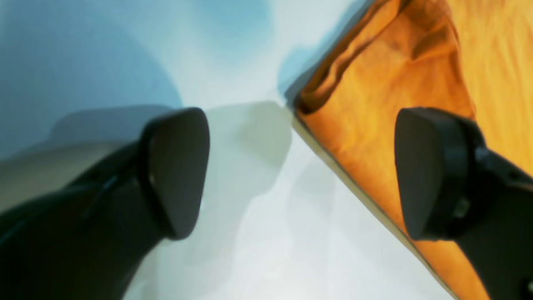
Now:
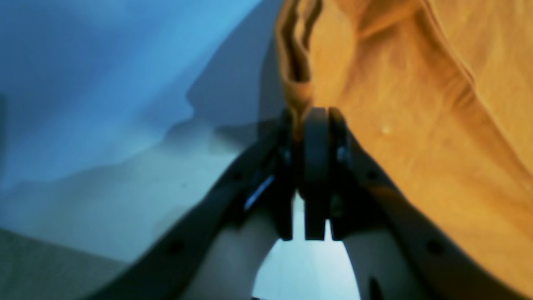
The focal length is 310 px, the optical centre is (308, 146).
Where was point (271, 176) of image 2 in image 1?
on the gripper
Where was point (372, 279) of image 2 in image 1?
on the gripper
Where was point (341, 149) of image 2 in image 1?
on the gripper
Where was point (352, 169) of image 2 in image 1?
on the gripper
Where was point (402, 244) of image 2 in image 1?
on the gripper
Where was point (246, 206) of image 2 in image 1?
on the gripper
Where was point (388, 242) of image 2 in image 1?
on the gripper
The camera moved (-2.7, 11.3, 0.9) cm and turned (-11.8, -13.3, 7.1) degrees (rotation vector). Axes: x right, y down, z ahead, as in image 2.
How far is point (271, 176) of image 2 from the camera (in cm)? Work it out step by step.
Match in image 1: it moves with the camera, so can't triangulate
Depth ≈ 9.0 cm
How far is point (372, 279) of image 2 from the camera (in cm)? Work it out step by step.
Match in image 1: it moves with the camera, so can't triangulate
Depth ≈ 8.0 cm
